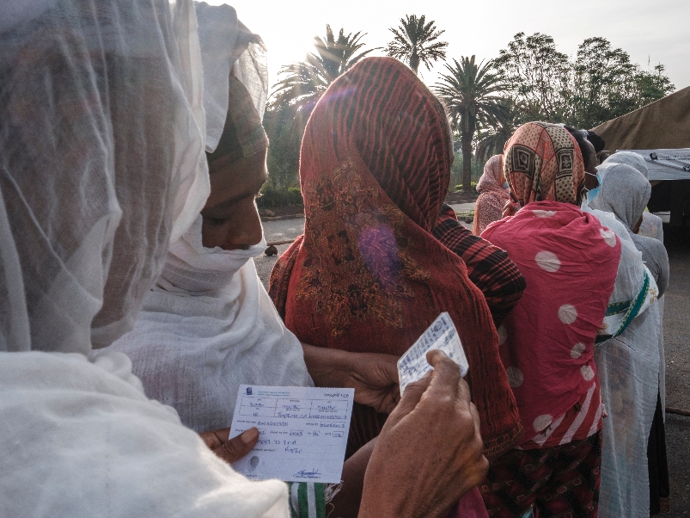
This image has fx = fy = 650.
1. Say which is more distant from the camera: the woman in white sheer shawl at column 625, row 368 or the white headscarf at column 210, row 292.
Probably the woman in white sheer shawl.
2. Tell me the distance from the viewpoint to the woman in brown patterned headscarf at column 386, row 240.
Maybe 1.15 m.
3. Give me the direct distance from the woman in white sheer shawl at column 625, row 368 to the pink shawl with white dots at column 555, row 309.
Roughly 0.56 m.
